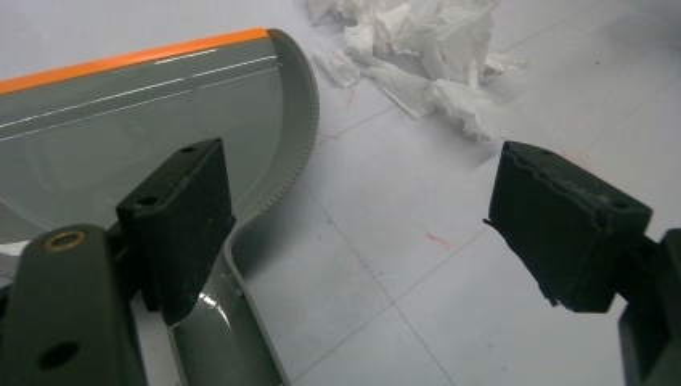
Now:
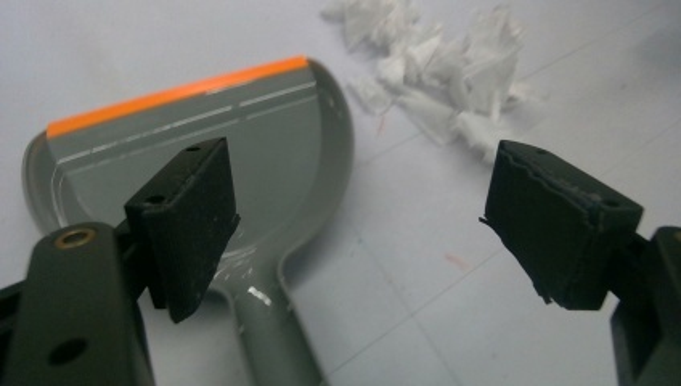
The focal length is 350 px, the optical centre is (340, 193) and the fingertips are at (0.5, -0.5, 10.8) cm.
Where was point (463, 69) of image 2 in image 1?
[437, 31]
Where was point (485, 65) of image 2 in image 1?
[461, 23]
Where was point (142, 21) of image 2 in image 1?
out of view
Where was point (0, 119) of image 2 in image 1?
out of view
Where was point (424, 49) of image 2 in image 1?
[394, 15]
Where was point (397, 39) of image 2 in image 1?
[365, 8]
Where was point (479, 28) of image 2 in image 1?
out of view
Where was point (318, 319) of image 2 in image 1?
[280, 313]
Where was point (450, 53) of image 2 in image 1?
[422, 18]
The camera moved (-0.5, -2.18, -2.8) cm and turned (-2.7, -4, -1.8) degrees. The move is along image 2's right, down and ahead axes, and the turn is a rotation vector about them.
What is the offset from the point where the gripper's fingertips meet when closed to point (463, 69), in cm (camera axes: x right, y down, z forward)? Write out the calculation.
In image 1: (437, 31)
Lens distortion: small
With the camera's turn undone = (437, 31) rotated by (2.7, 4, 1.8) degrees = (472, 10)
Shift in y = 10 − 69 = -59 px
Pixels from centre = 10 − 193 = -183 px
Depth = (focal length × move down − pixels from centre × move ahead) ÷ shift = (350 × (-2.18) − (-183) × (-2.8)) ÷ (-59) = (-763 − 512.4) ÷ (-59) = -1275.4 ÷ (-59) = 21.6 cm
Right of the camera = (x − centre x) × depth ÷ focal length = (463 − 340) × 21.6 ÷ 350 = 7.6 cm
Down from the camera = (y − centre y) × depth ÷ focal length = (69 − 193) × 21.6 ÷ 350 = -7.7 cm
From the fingertips = (right, down, depth) − fingertips = (7.6, -7.7, 21.6) − (0.5, -0.5, 10.8) = (7.1, -7.2, 10.8) cm
If I closed now, would that point be between the fingertips? no
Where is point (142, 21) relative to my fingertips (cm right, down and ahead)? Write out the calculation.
In image 1: out of view, so can't triangulate
Depth ≈ 26.0 cm
Right of the camera ≈ -14.9 cm
Down from the camera ≈ -12.9 cm
From the fingertips = (right, down, depth) − fingertips = (-14.9, -12.9, 26.0) − (0.5, -0.5, 10.8) = (-15.4, -12.4, 15.2) cm
If I closed now, would that point be between the fingertips? no
